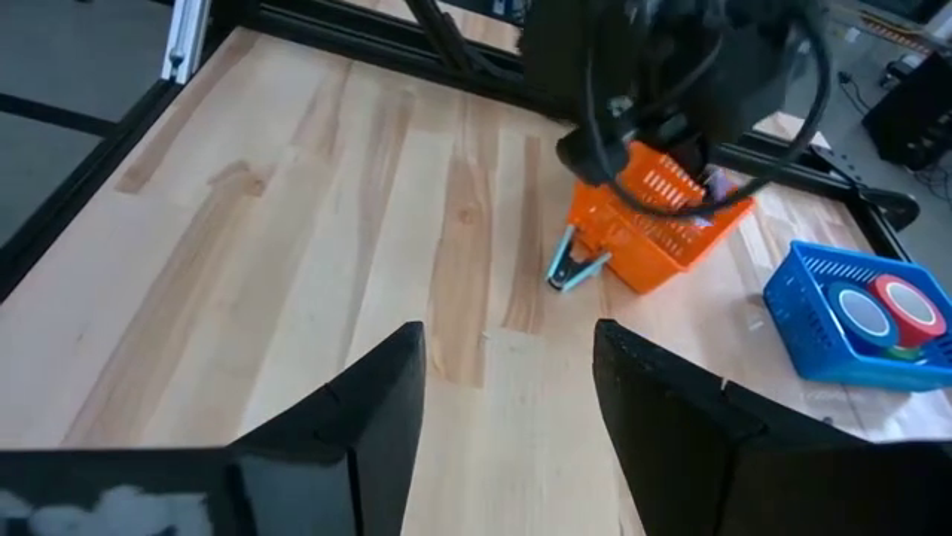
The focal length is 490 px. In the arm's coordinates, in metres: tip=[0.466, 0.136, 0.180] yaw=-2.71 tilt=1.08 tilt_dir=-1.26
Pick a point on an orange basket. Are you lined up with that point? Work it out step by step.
Orange basket: at (656, 246)
Spot straight below the gripper: (414, 534)
Gap right in the image ≈ 0.162 m
Gap up in the image ≈ 0.191 m
Image right, in the arm's axes = (cos(yaw), sin(yaw)) = (cos(-2.71), sin(-2.71)) = (-0.908, -0.418)
Image up, in the arm's axes = (-sin(yaw), cos(yaw)) = (0.418, -0.908)
Move = gap right * image right + gap up * image up = 0.162 * (-0.908, -0.418) + 0.191 * (0.418, -0.908) = (-0.067, -0.241) m
Goal = tip + move = (0.466, 0.136) + (-0.067, -0.241) = (0.399, -0.105) m
Length of the move = sqrt((-0.067)^2 + (-0.241)^2) = 0.250 m
Lined up (within 0.02 m)? 0.250 >= 0.02, so no
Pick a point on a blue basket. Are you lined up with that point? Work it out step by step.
Blue basket: at (818, 265)
Spot straight below the gripper: (414, 534)
Gap right in the image ≈ 0.333 m
Gap up in the image ≈ 0.216 m
Image right, in the arm's axes = (cos(yaw), sin(yaw)) = (cos(-2.71), sin(-2.71)) = (-0.908, -0.418)
Image up, in the arm's axes = (-sin(yaw), cos(yaw)) = (0.418, -0.908)
Move = gap right * image right + gap up * image up = 0.333 * (-0.908, -0.418) + 0.216 * (0.418, -0.908) = (-0.212, -0.335) m
Goal = tip + move = (0.466, 0.136) + (-0.212, -0.335) = (0.254, -0.199) m
Length of the move = sqrt((-0.212)^2 + (-0.335)^2) = 0.396 m
Lined up (within 0.02 m)? 0.396 >= 0.02, so no
